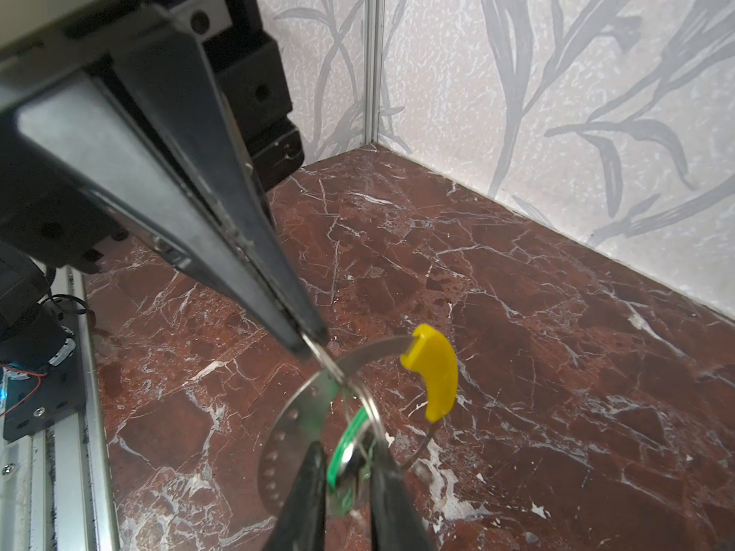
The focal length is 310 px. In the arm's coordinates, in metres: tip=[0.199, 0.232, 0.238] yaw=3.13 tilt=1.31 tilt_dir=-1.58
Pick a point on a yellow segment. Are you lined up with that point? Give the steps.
Yellow segment: pixel (439, 373)
Going straight down, the gripper lands at: (340, 455)
Gap right in the picture ≈ 0.038 m
Gap up in the picture ≈ 0.027 m
Picture right, in the arm's axes = (cos(yaw), sin(yaw)) = (cos(3.13), sin(3.13)) = (-1.000, 0.012)
Picture up, in the arm's axes = (-sin(yaw), cos(yaw)) = (-0.012, -1.000)
Move = gap right × picture right + gap up × picture up = 0.038 × (-1.000, 0.012) + 0.027 × (-0.012, -1.000) = (-0.038, -0.027) m
Goal = tip + move = (0.199, 0.232) + (-0.038, -0.027) = (0.161, 0.205) m
Distance to move = √((-0.038)² + (-0.027)²) = 0.047 m
Lined up (within 0.02 m)? 0.047 ≥ 0.02, so no
